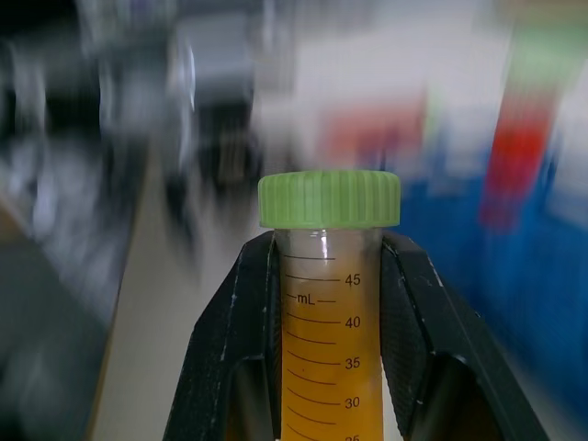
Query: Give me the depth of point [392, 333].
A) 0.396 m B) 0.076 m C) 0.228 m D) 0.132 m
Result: B
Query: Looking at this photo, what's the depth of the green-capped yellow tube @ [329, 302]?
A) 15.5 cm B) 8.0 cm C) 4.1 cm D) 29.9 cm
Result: B
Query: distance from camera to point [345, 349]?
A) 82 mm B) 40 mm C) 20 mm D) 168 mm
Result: A
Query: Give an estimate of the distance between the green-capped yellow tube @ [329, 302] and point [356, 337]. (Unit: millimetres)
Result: 11 mm.
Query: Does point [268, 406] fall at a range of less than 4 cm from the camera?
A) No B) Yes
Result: A
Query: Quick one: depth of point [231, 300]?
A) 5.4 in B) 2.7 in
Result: B
